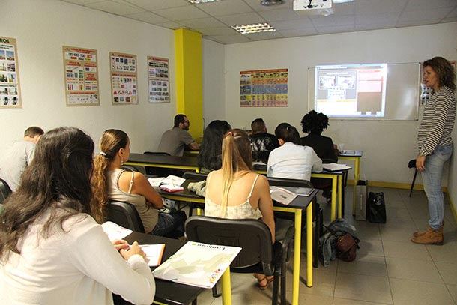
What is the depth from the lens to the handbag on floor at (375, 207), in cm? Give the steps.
Edges: (376, 192), (376, 223)
Actual size parallel to the image plane ≈ 35.5 cm
Apparent size = 223 - 192 = 31 px
Focal length ≈ 350 px
Depth = focal length · actual size / apparent size = 350 · 35.5 / 31 = 400.8 cm
